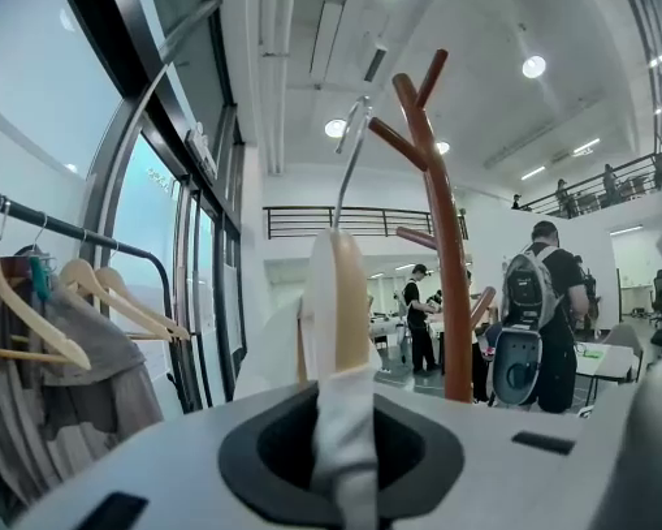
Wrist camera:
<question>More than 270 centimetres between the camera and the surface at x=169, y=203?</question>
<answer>Nope.</answer>
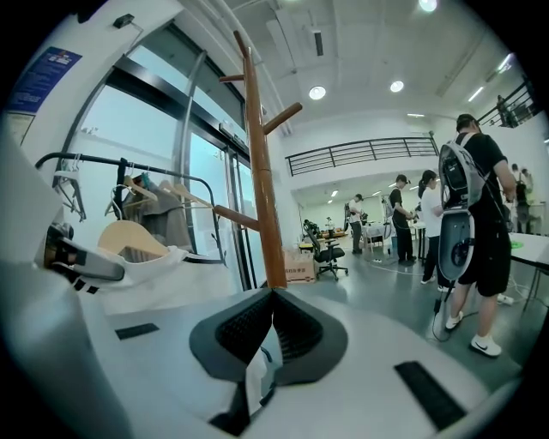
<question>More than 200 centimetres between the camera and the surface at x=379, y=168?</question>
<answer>Yep.</answer>
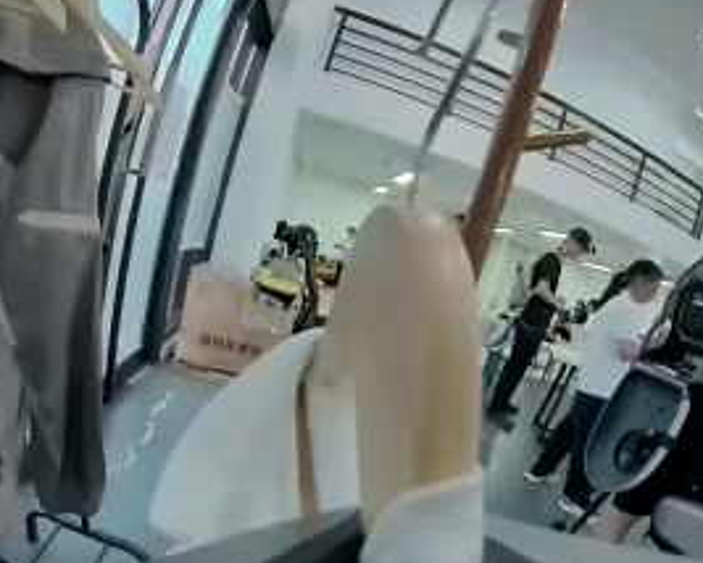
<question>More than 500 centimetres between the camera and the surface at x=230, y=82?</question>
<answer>Nope.</answer>
